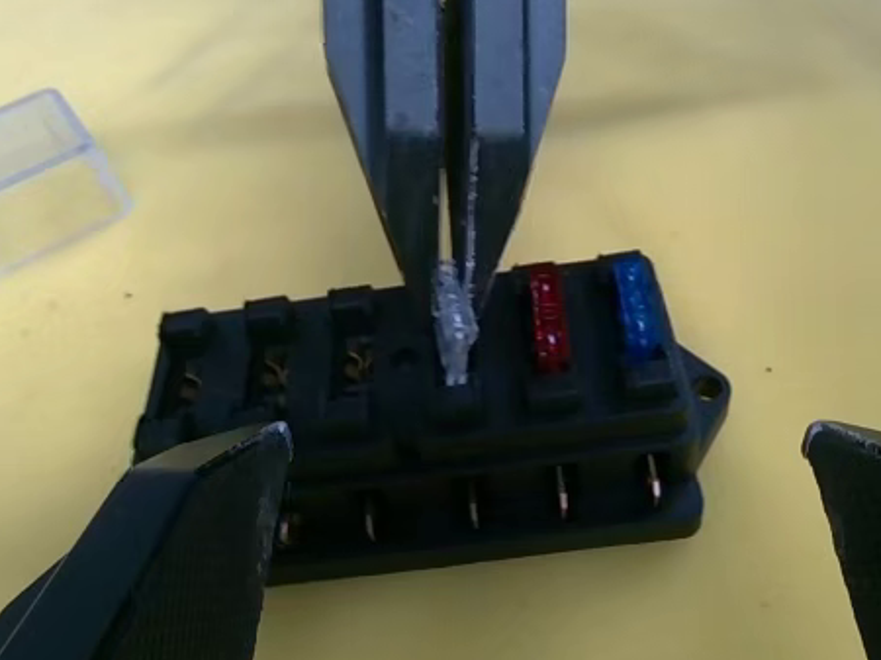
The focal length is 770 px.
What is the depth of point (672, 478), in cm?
13.2
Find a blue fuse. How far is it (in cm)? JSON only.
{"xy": [635, 288], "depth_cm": 13.3}
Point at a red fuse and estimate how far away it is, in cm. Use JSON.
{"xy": [551, 343], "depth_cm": 12.7}
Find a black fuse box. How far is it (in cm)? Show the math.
Position in the image: (574, 437)
Edges: (420, 325), (449, 564)
Apparent span = √((449 - 420)² + (564 - 325)²) = 241 px
Real span ≈ 4.2 cm
Distance from the camera = focal length × real span / apparent span = 770 × 4.2 / 241 = 13.4 cm
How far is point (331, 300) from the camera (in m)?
0.138
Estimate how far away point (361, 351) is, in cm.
13.6
